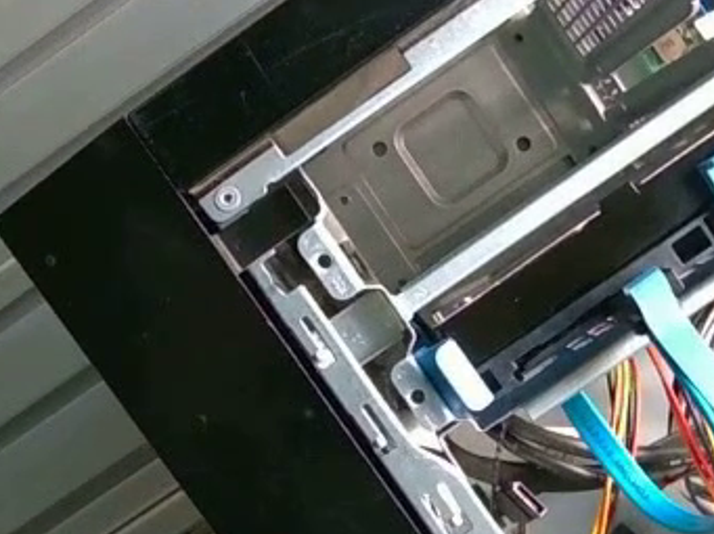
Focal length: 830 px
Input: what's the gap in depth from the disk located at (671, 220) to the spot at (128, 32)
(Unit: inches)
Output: 6.2 in
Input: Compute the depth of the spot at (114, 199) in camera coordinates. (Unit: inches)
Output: 6.5 in
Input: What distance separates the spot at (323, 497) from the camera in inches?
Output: 6.5 in
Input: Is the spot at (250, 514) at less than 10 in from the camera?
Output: yes
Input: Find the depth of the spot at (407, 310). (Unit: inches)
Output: 7.2 in
